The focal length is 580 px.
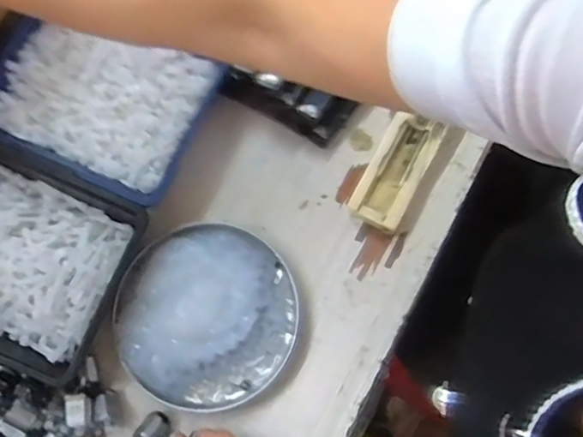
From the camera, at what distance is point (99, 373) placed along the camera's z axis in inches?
18.28

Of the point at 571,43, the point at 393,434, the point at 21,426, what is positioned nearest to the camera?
the point at 571,43

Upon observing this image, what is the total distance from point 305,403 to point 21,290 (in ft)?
0.78

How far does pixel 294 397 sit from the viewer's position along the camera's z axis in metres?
0.46

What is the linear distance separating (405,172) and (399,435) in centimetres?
69.3

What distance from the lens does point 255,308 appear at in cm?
47.0

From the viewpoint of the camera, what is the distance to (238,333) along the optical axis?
46.5 cm

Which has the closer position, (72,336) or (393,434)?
(72,336)

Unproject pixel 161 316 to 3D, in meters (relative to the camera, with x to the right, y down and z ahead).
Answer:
(-0.101, 0.076, 0.452)

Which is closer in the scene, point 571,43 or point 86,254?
point 571,43

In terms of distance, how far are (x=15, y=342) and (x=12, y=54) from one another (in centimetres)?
22.6

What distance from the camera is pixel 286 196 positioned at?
0.50 m

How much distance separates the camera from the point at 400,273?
18.79 inches

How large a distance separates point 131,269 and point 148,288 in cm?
2.2

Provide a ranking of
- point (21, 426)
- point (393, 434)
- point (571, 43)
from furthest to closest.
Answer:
point (393, 434), point (21, 426), point (571, 43)

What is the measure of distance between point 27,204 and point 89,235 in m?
0.06

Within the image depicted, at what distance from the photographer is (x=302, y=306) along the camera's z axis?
477 millimetres

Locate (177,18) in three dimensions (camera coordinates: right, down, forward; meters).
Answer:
(-0.056, -0.099, 0.288)

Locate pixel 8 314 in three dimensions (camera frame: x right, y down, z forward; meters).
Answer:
(-0.217, 0.073, 0.446)

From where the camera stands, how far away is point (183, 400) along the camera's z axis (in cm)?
46.2

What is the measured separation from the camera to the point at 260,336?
47.1cm

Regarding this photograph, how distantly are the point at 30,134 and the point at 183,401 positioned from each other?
0.24 metres
